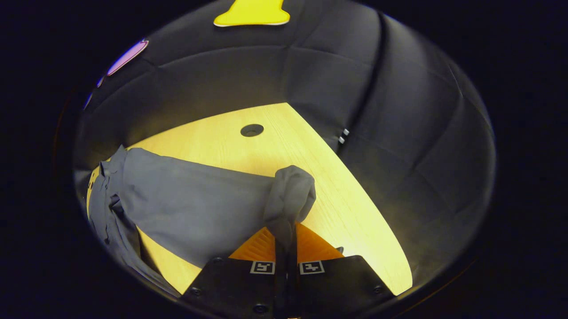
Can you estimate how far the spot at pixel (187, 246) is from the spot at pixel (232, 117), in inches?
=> ~13.9 in
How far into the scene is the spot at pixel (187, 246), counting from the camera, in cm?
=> ~12.4 cm
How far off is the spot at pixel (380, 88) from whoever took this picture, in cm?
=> ~31.6 cm
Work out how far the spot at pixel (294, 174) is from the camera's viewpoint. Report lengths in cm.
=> ~18.3 cm
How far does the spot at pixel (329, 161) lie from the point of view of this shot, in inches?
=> ~9.9 in
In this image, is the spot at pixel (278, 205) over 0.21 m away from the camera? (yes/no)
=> No
